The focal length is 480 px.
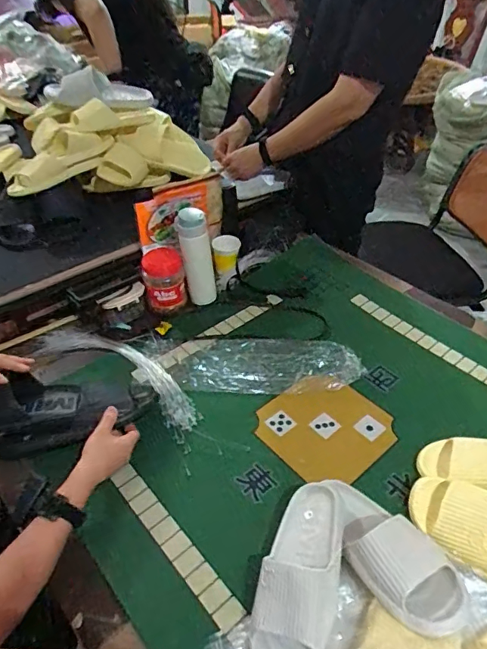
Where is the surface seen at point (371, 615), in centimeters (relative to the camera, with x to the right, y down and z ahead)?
(15.4, 35.0, 57.5)

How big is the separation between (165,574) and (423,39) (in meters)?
1.175

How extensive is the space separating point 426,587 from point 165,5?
5.828 ft

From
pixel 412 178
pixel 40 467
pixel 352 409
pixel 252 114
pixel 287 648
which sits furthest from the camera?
pixel 412 178

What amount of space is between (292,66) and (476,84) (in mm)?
1259

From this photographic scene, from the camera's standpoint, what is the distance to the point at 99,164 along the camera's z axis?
3.658 ft

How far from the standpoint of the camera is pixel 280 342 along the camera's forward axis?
993mm

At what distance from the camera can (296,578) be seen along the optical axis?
1.946ft

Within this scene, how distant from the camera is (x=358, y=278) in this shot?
3.680 ft

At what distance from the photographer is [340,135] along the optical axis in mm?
1127

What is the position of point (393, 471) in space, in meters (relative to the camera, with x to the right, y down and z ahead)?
(0.247, 0.242, 0.786)

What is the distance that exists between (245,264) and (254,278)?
53 mm

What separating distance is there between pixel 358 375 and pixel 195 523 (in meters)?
0.397

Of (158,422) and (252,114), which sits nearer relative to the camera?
(158,422)

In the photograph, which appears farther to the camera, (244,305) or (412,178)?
(412,178)

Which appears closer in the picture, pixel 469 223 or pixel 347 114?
pixel 347 114

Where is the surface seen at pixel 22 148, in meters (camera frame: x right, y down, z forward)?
(-0.629, -0.500, 1.358)

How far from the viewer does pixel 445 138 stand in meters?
2.084

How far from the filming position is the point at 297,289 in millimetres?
1128

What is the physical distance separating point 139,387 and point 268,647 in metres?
0.490

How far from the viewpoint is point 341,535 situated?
657 millimetres

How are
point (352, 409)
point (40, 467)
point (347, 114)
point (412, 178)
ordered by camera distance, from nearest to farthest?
point (40, 467)
point (352, 409)
point (347, 114)
point (412, 178)

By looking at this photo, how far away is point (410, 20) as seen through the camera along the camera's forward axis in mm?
1050
